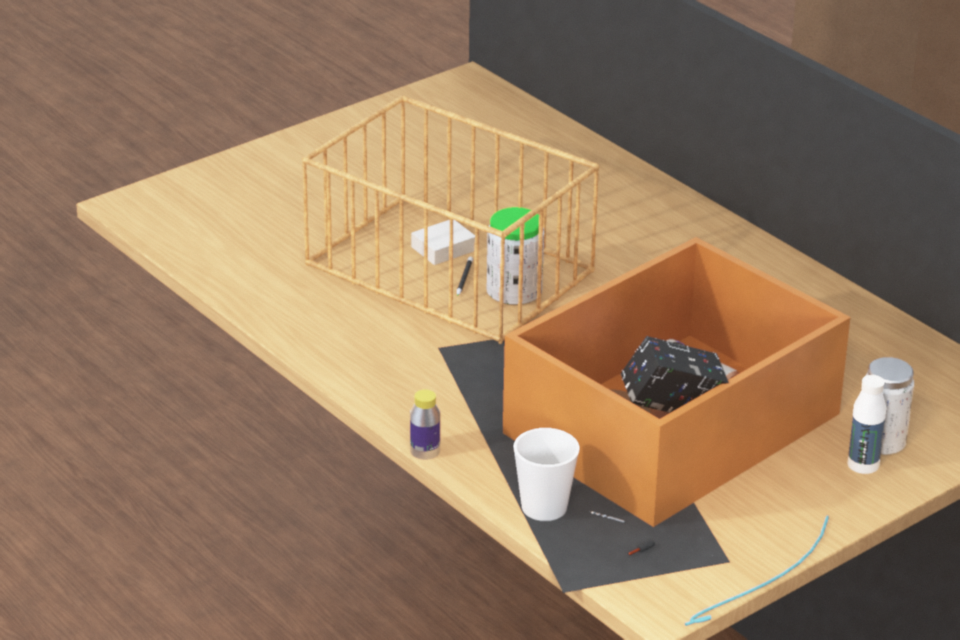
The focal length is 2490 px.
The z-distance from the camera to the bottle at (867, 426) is 11.5 feet.
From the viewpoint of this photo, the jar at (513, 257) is 12.6 feet away.
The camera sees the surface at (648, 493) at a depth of 11.2 feet.
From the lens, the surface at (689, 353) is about 11.3 feet away.
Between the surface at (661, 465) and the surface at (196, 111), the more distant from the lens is the surface at (196, 111).
